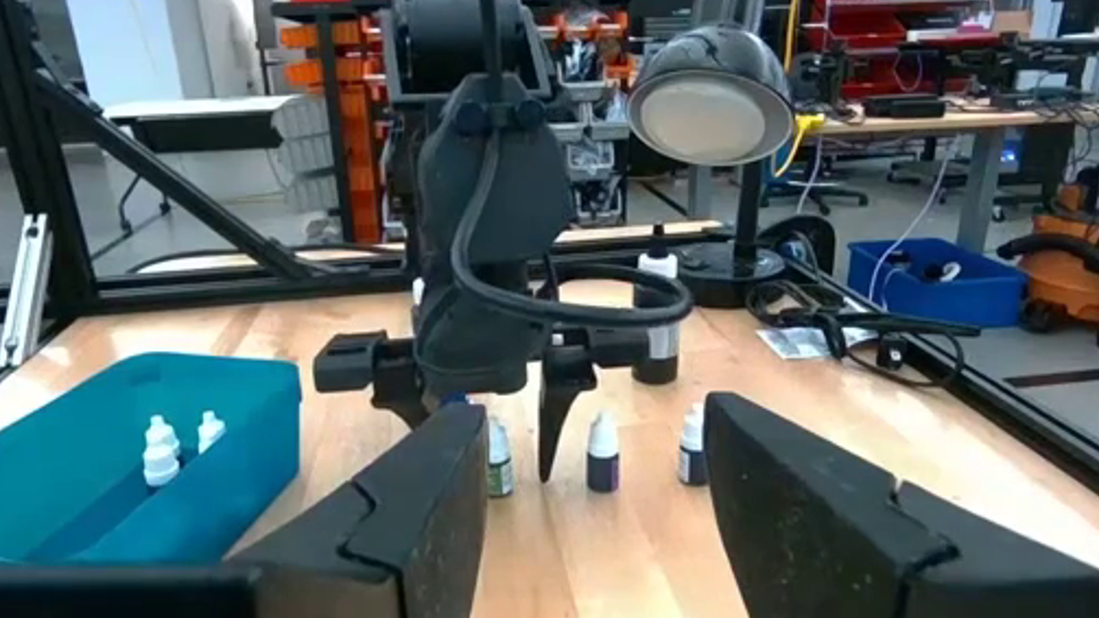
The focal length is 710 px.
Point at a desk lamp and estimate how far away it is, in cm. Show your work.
Location: (708, 101)
Edges: (653, 150), (794, 118)
Apparent size = √((794 - 653)² + (150 - 118)²) = 145 px
True size ≈ 11.3 cm
Depth = focal length × true size / apparent size = 710 × 11.3 / 145 = 55.3 cm
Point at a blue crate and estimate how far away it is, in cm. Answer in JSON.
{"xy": [38, 498], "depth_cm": 38.5}
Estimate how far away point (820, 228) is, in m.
0.809
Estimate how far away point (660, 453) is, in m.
0.451
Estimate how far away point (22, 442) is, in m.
0.376
